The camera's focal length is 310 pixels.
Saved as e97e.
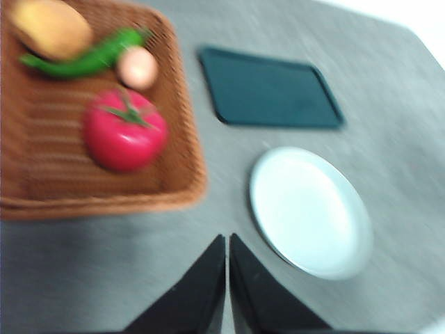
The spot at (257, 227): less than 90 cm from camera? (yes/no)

Yes

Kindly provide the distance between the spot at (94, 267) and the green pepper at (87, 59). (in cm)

Roughly 24.0 cm.

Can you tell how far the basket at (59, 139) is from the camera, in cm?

34.0 cm from the camera.

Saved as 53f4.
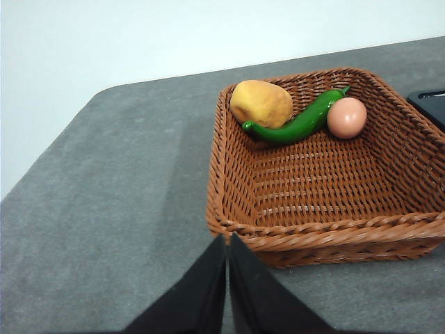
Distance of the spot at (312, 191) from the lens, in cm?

I'd estimate 30.9 cm.

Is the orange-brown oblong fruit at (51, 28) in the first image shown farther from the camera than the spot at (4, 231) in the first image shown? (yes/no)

Yes

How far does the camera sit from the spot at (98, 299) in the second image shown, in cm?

About 25.1 cm from the camera.

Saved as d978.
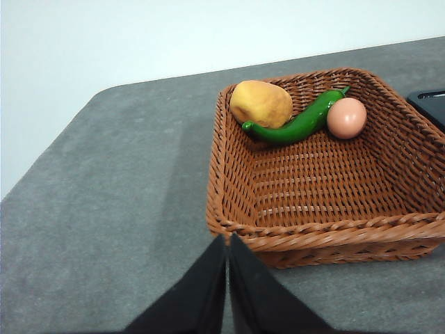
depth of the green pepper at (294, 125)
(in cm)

I'd say 37.4 cm.

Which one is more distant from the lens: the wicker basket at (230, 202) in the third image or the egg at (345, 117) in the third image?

The farther one is the egg.

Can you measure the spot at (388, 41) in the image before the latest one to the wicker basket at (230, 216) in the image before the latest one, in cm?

Roughly 66.6 cm in a straight line.

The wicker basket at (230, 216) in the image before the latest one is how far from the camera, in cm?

Somewhere near 23.3 cm.

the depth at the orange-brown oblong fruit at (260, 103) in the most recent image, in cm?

Roughly 35.2 cm from the viewpoint.

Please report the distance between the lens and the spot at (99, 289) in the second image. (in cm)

The spot at (99, 289) in the second image sits about 26.0 cm away.

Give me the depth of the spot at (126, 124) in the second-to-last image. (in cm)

Its depth is about 53.8 cm.

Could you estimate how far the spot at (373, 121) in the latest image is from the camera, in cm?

About 35.3 cm.

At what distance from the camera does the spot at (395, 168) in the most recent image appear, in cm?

That's 29.8 cm.

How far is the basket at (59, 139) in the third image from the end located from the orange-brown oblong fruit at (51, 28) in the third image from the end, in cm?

Just about 11.4 cm.

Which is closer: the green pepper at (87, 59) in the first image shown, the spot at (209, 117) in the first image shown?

The nearer one is the green pepper at (87, 59) in the first image shown.

